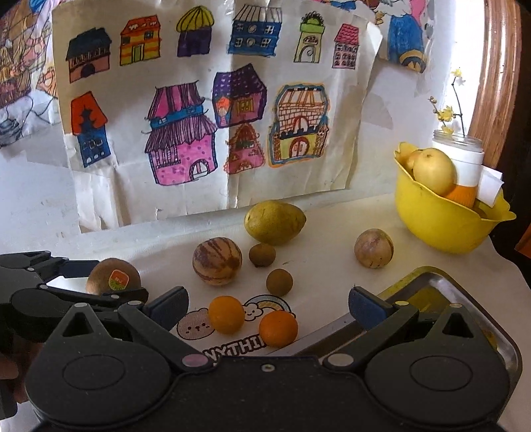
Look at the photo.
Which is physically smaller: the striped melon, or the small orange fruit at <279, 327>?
the small orange fruit
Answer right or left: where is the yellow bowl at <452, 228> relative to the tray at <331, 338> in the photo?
right
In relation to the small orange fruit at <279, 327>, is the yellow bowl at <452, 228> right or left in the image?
right
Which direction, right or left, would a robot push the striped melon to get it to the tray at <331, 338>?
right
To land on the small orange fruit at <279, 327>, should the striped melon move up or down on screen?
down
